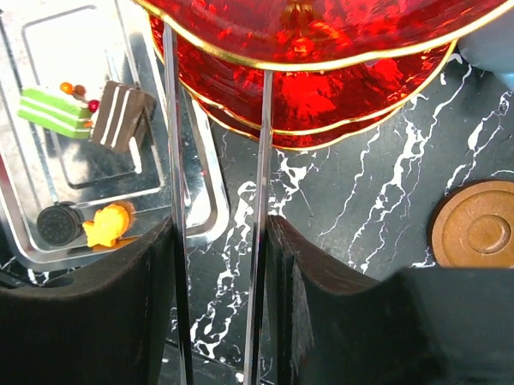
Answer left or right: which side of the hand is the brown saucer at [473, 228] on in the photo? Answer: Right.
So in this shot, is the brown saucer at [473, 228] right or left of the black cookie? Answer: Right.
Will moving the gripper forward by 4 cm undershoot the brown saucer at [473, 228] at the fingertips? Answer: Yes.
